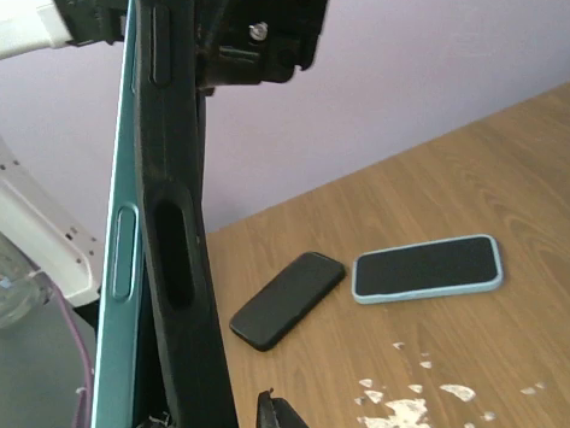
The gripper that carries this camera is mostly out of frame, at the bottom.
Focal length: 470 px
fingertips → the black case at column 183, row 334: 2.6 centimetres
